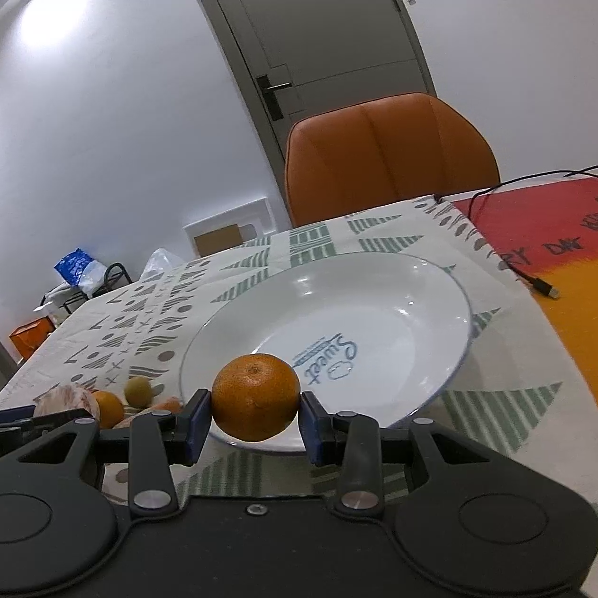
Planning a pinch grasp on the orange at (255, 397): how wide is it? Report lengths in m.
0.034 m
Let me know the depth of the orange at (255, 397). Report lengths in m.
0.124 m
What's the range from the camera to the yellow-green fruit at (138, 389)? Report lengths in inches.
11.5 in
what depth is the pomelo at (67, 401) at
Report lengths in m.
0.217 m
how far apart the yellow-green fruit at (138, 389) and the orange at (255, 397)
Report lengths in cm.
20.1 cm
